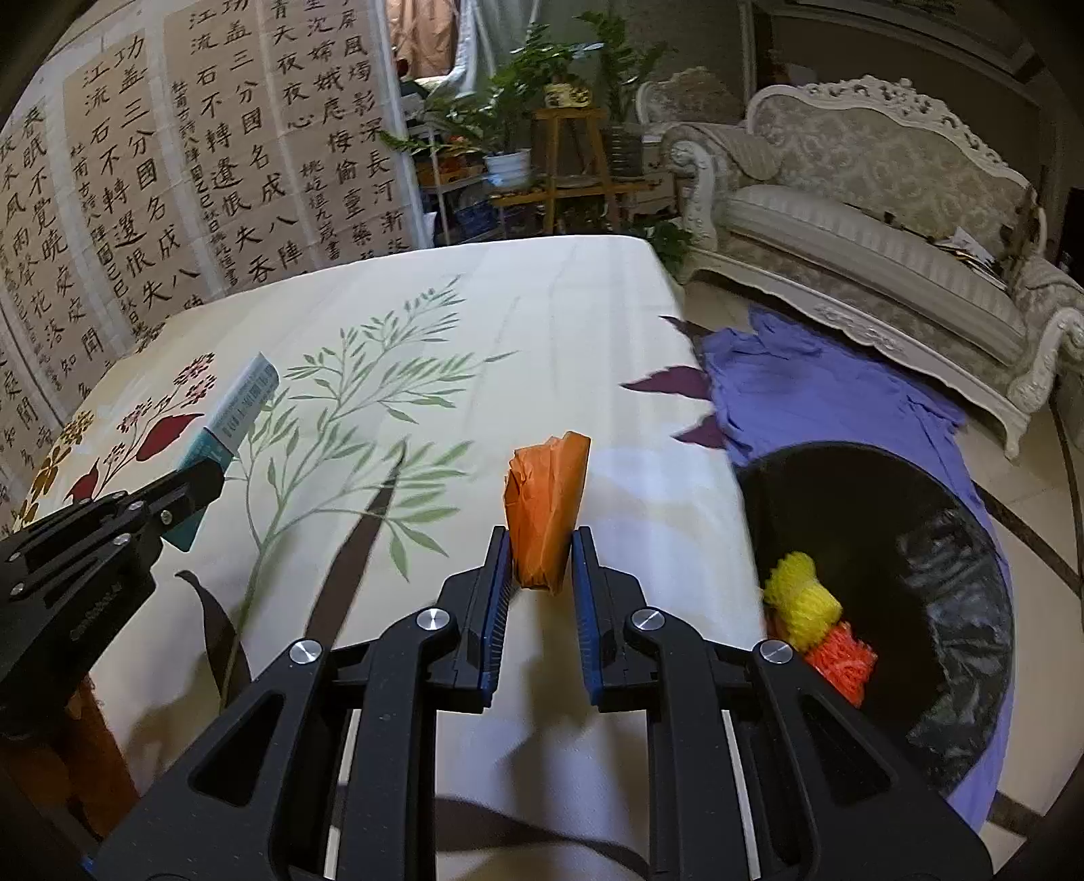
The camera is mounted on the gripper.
Is the 0.4 in finger gap too small to fit the crumpled orange paper @ (546, 505)?
yep
Which way should someone move the purple cloth @ (833, 400) so it appears centred left-to-right in the photo, with the camera unchanged?
left
Given the crumpled orange paper @ (546, 505), is the purple cloth @ (833, 400) left or right of it in the image?
right
i need to know: does the purple cloth @ (833, 400) go farther from the camera or closer to the camera when it's moved to the crumpled orange paper @ (546, 505)?
closer
